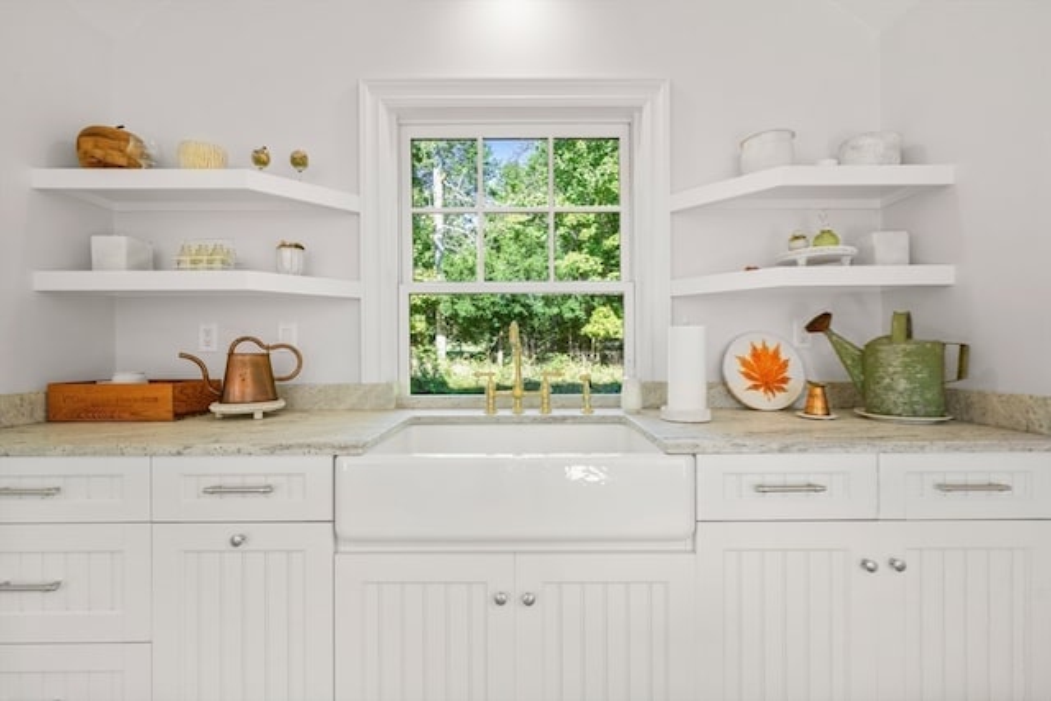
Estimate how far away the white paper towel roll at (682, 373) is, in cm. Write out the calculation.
Opposite edges: (685, 325), (685, 423)
True span ≈ 33.9 cm
Span in the image = 423 - 325 = 98 px
Focal length ≈ 530 px
Depth = focal length * true span / span in the image = 530 * 33.9 / 98 = 183.3 cm
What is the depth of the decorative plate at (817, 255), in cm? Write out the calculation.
Opposite edges: (779, 256), (856, 255)
True span ≈ 28.1 cm
Span in the image = sqrt((856 - 779)^2 + (256 - 255)^2) = 77 px
Depth = focal length * true span / span in the image = 530 * 28.1 / 77 = 193.4 cm
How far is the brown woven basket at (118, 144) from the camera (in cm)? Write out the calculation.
Opposite edges: (75, 151), (150, 153)
True span ≈ 26.1 cm
Span in the image = sqrt((150 - 75)^2 + (153 - 151)^2) = 75 px
Depth = focal length * true span / span in the image = 530 * 26.1 / 75 = 184.4 cm
